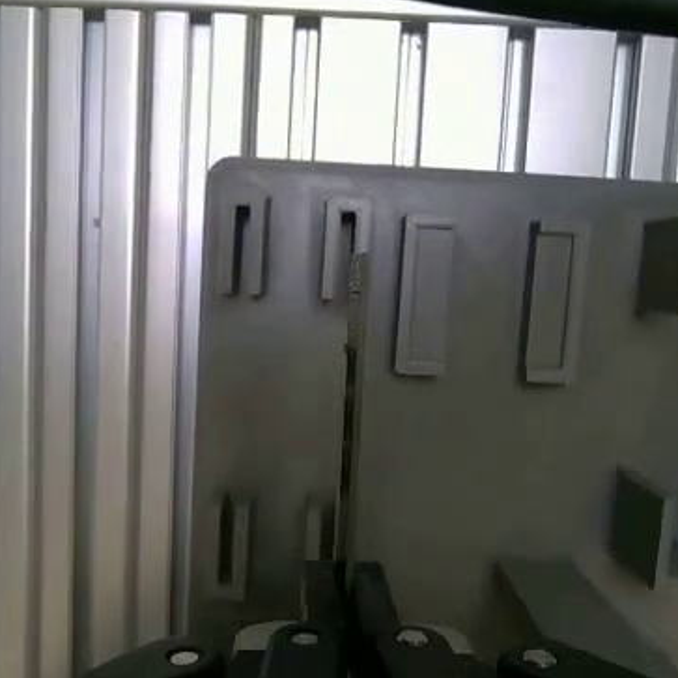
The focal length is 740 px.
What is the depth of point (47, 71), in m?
0.277
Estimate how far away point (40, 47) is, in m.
0.276
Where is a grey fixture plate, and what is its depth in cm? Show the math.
Pixel: (518, 378)
Opposite edges: (487, 627), (510, 174)
Apparent size = √((510 − 487)² + (627 − 174)²) = 454 px
Real size ≈ 17.3 cm
Depth = focal length × real size ÷ apparent size = 740 × 17.3 ÷ 454 = 28.2 cm
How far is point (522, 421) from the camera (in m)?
0.276
